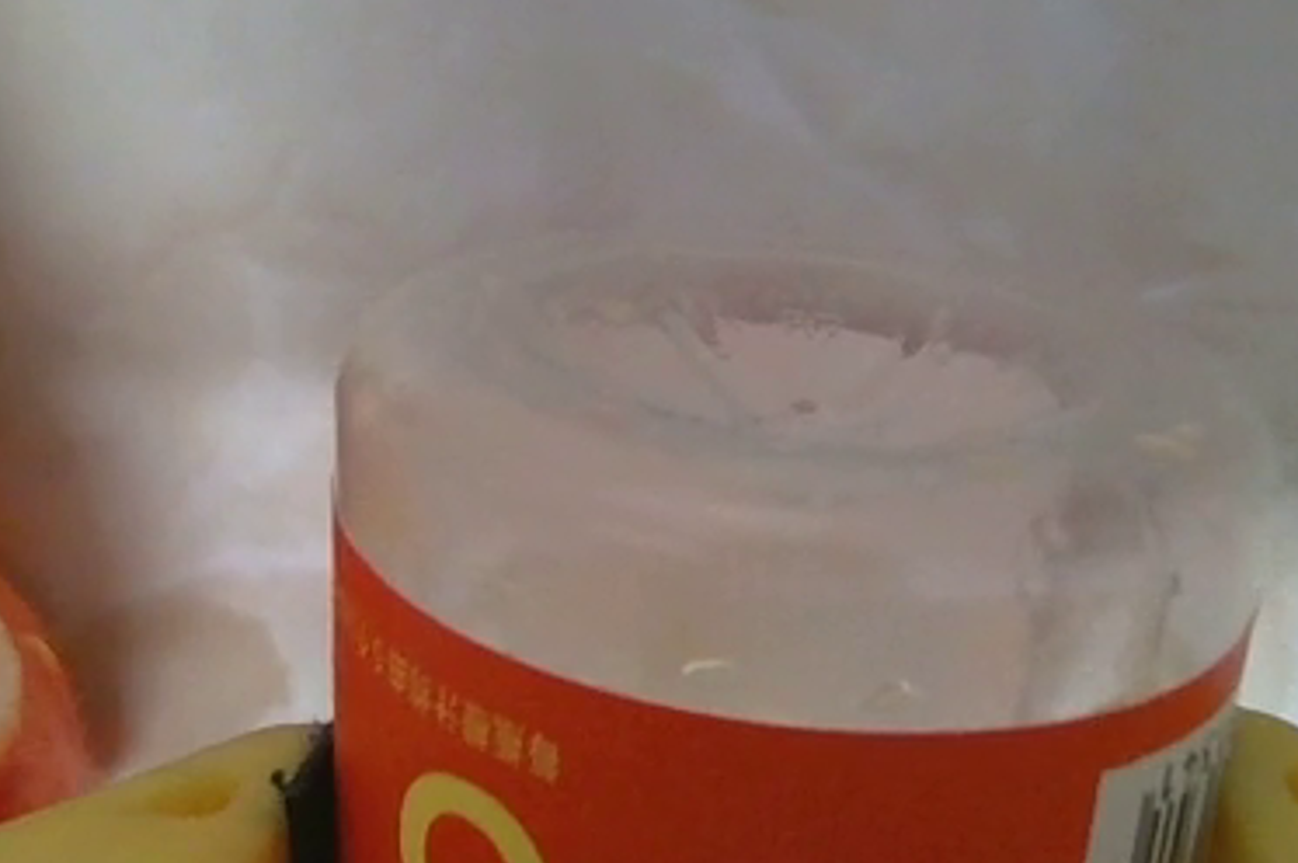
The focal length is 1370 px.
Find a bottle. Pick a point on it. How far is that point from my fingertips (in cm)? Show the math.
Where the fingertips would meet: at (754, 799), depth: about 9.3 cm
Bottle: at (795, 600), depth: about 6.8 cm
Ahead = object depth - fingertip depth = 6.8 - 9.3 = -2.5 cm
Right of the fingertips: about 0.2 cm
Down from the fingertips: about -2.0 cm
Total distance = sqrt(ahead^2 + right^2 + down^2) = sqrt((-2.5)^2 + 0.2^2 + (-2.0)^2) = 3.2 cm
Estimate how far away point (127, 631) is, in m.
0.141
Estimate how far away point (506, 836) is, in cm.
7.0
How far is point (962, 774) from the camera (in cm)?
6.7
